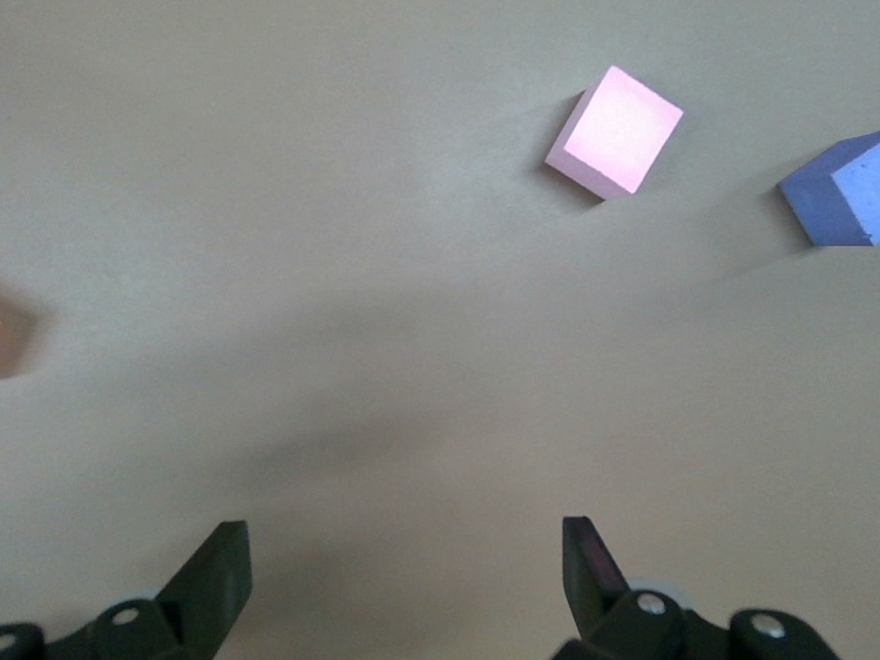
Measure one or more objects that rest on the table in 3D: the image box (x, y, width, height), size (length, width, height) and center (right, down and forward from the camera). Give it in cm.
1. pink cube: [546, 66, 137, 133]; [7.0, 6.4, 5.8]; [11.8, -13.8, 38.5] cm

